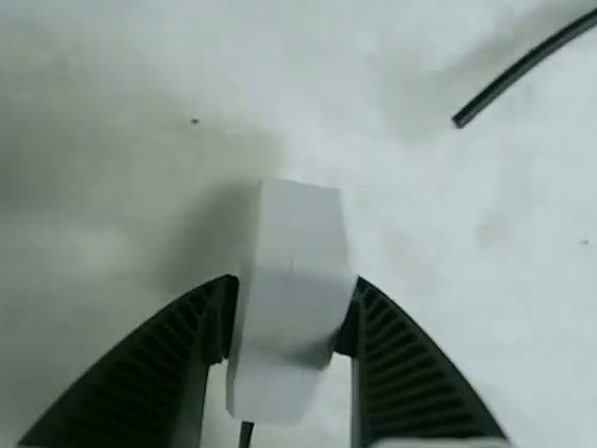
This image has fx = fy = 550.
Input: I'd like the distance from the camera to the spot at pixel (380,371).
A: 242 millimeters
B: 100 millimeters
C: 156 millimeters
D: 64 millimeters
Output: B
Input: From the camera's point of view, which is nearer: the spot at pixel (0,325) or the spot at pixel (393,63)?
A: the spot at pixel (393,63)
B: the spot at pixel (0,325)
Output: A
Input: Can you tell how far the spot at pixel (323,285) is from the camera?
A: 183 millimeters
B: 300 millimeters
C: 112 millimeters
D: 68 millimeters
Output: C
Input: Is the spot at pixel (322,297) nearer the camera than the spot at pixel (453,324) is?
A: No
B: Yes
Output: B
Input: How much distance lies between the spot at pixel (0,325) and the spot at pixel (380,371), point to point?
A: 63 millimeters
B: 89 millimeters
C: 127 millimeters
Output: C
